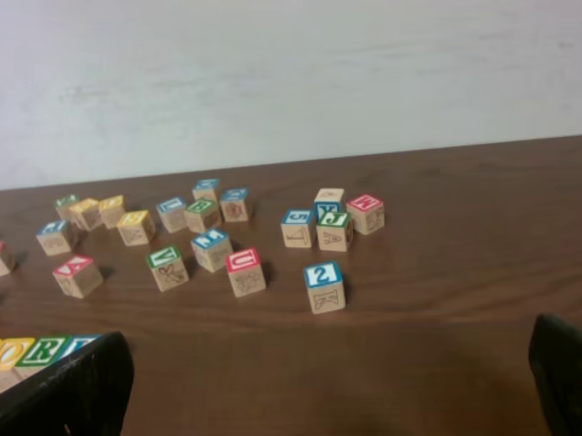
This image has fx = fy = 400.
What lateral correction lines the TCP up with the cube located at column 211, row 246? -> left by 11.0 cm
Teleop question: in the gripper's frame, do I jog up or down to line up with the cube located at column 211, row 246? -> down
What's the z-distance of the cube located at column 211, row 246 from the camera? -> roughly 39.2 cm
